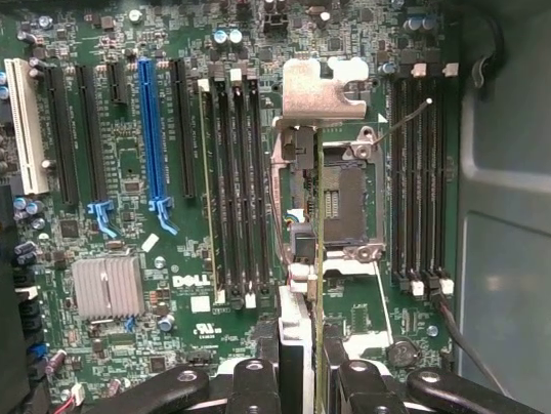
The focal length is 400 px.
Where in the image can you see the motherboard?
(182, 259)
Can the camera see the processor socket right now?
yes
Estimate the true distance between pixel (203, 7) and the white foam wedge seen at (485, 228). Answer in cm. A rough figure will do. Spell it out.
white foam wedge not visible
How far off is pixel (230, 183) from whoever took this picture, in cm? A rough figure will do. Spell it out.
twenty-seven centimetres
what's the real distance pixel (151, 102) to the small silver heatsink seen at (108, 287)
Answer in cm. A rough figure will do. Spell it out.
thirteen centimetres
